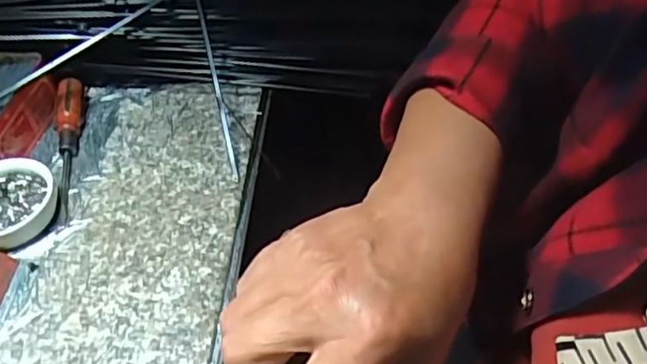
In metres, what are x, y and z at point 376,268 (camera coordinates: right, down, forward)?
(0.022, 0.036, 0.252)

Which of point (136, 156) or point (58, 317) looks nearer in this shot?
point (58, 317)

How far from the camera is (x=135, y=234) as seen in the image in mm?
426

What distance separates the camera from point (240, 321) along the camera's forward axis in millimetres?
252

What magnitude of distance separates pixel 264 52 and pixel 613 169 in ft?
1.059

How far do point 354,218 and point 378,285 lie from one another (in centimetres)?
4.1

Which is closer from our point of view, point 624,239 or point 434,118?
point 624,239

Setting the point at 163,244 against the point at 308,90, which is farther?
the point at 308,90

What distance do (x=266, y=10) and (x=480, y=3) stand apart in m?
0.217

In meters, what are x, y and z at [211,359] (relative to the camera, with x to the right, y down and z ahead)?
(-0.066, 0.104, 0.355)

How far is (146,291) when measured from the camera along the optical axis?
391mm

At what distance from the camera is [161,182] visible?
46.0 cm

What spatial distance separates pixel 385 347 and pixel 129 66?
391 mm

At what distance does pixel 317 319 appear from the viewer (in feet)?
0.784

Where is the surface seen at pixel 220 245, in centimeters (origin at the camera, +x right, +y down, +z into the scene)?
(-7.0, 4.4, 41.3)

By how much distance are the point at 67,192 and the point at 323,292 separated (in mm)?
297

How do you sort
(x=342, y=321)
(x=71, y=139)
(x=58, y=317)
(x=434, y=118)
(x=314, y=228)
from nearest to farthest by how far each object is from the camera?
(x=342, y=321) < (x=314, y=228) < (x=434, y=118) < (x=58, y=317) < (x=71, y=139)

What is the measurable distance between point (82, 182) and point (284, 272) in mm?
268

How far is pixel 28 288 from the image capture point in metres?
0.397

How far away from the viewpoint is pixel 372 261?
255 millimetres

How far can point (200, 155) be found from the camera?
47.9cm

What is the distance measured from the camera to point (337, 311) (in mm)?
239

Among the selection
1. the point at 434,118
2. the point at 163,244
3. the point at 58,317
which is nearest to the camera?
the point at 434,118
